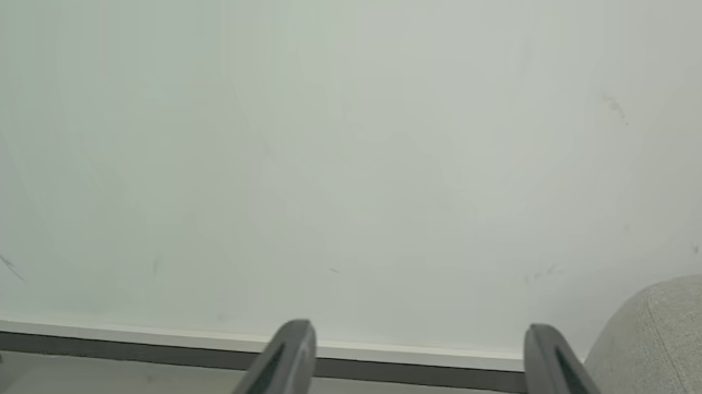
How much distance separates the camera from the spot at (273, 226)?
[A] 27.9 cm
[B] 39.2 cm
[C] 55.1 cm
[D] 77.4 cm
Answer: [D]
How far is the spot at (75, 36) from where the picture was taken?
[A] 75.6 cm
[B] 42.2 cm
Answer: [A]
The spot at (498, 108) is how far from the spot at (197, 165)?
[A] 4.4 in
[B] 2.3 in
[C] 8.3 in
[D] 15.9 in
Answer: [D]
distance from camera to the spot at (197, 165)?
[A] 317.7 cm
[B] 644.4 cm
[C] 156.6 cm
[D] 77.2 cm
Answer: [D]
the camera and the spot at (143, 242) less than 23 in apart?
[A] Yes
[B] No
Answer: [B]
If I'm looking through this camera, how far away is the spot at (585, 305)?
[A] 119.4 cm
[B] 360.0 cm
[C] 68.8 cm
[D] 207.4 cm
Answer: [C]
